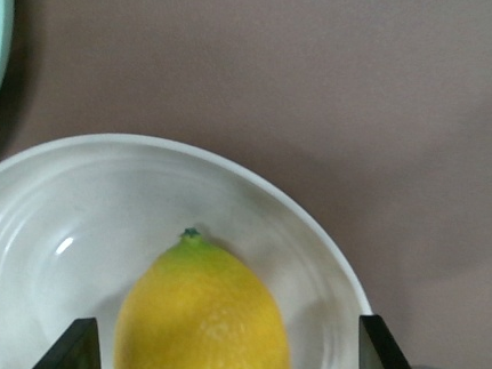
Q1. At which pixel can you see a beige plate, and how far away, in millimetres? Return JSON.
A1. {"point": [7, 264], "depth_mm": 186}

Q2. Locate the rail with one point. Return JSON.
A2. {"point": null}

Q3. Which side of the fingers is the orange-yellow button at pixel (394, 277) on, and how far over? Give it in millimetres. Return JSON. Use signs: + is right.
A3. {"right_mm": null}

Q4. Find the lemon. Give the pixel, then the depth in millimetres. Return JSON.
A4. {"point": [202, 337], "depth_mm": 135}

